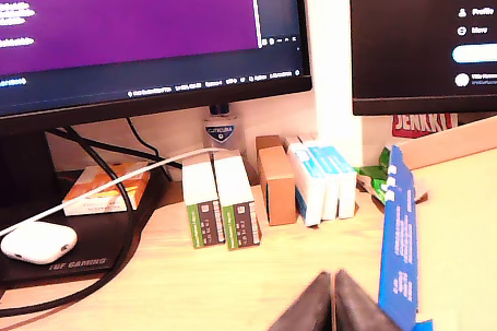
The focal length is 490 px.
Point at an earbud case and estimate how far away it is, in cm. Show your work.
Pixel: (36, 240)
Edge pixels: (5, 236), (71, 249)
Size in pixels = sqrt((71 - 5)^2 + (249 - 236)^2) = 67 px
Actual size: about 6.1 cm
Distance = focal length * actual size / size in pixels = 490 * 6.1 / 67 = 44.6 cm
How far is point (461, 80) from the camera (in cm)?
47.7
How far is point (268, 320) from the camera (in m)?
0.378
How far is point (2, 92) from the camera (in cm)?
43.4
